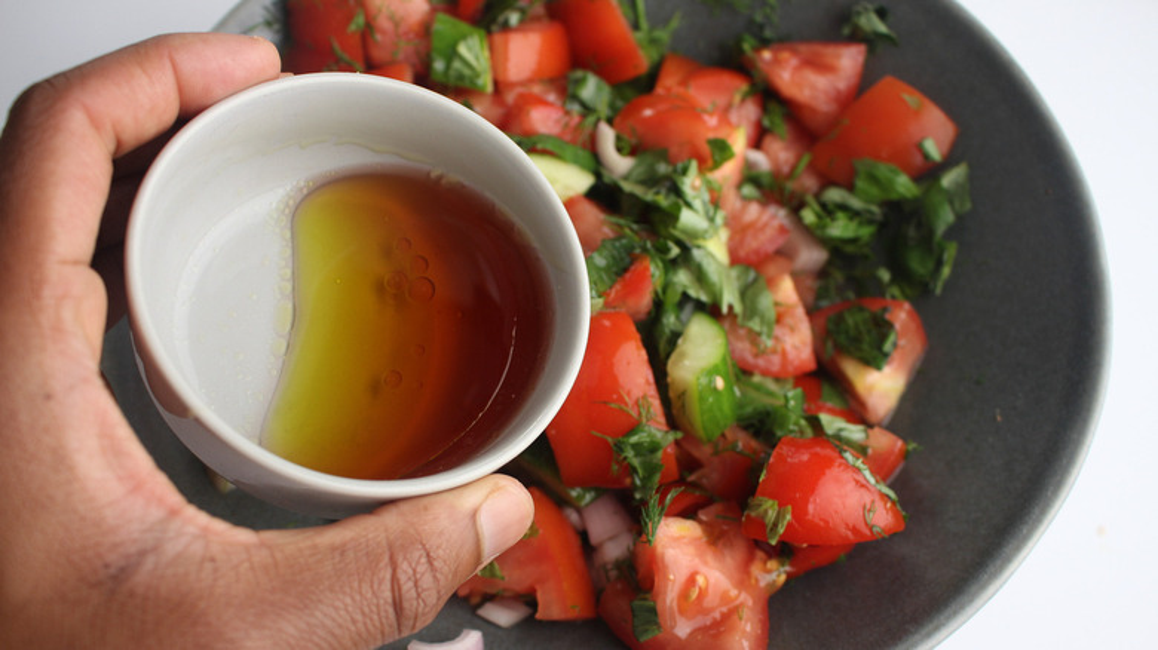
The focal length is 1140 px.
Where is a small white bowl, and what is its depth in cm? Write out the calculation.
Position in the image: (250, 264)
Edges: (138, 353), (526, 158)
Span in pixels = √((526 − 138)² + (353 − 158)²) = 434 px
Actual span ≈ 8.5 cm
Distance from the camera = focal length × actual span ÷ span in pixels = 1140 × 8.5 ÷ 434 = 22.3 cm
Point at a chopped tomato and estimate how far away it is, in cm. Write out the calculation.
Position in the image: (607, 407)
Edges: (593, 486), (624, 313)
Span in pixels = √((624 − 593)² + (486 − 313)²) = 176 px
Actual span ≈ 4.0 cm
Distance from the camera = focal length × actual span ÷ span in pixels = 1140 × 4.0 ÷ 176 = 25.9 cm
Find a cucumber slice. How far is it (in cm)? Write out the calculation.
Position in the image: (702, 379)
Edges: (699, 312), (705, 441)
Span in pixels = √((705 − 699)² + (441 − 312)²) = 129 px
Actual span ≈ 3.0 cm
Distance from the camera = focal length × actual span ÷ span in pixels = 1140 × 3.0 ÷ 129 = 26.5 cm
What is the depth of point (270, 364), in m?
0.230
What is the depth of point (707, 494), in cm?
27.5
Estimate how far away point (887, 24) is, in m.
0.315
